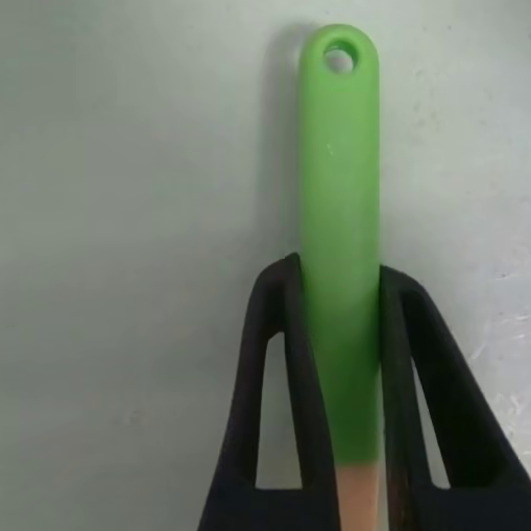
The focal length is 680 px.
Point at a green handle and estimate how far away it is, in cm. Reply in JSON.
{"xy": [338, 93], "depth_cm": 11.6}
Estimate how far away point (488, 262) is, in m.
0.135
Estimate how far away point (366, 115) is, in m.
0.118
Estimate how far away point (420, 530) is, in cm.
7.7
